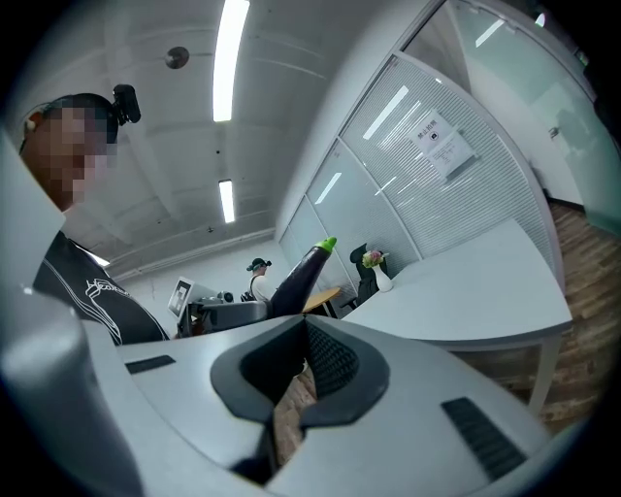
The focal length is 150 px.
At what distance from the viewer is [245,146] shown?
2.592 metres

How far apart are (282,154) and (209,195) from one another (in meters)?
2.110

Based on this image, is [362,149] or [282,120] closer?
[362,149]

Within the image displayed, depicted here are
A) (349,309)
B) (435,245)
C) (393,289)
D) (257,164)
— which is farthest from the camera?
(257,164)

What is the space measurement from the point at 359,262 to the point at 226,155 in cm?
326.7

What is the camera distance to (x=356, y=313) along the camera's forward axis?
3.044ft

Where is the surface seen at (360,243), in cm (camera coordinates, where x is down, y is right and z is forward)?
(-2.0, 67.9, 189.3)

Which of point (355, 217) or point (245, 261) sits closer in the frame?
point (355, 217)

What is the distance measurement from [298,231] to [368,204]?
1929mm

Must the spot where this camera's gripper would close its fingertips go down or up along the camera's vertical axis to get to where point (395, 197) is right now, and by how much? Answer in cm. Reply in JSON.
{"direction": "up", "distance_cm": 52.7}

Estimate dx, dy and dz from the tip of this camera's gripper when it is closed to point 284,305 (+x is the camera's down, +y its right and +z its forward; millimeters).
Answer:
(19, -22, 59)

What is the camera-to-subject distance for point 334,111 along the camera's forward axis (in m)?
1.512

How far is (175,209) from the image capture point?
294.8 cm

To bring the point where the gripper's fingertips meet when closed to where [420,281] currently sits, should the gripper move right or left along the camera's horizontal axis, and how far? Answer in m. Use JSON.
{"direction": "right", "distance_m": 0.727}

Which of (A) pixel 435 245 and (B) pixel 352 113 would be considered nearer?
(A) pixel 435 245

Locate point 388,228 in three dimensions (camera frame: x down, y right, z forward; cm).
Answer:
(-17.5, 86.6, 148.9)

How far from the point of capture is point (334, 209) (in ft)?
7.037

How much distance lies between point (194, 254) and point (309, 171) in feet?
11.793

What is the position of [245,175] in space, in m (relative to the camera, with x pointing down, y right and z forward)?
(-1.700, -1.551, 3.243)

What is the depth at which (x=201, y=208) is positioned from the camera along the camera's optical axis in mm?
3396

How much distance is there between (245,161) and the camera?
2910 mm

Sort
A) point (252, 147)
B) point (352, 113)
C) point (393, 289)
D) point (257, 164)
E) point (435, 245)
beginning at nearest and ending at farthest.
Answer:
point (393, 289) → point (435, 245) → point (352, 113) → point (252, 147) → point (257, 164)

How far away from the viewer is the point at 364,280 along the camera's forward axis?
5.672 ft

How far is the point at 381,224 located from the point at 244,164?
3.154 m

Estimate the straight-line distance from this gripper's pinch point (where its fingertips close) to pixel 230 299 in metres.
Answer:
0.198

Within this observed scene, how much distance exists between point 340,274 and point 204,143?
3520 mm

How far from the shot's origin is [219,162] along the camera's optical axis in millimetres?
2632
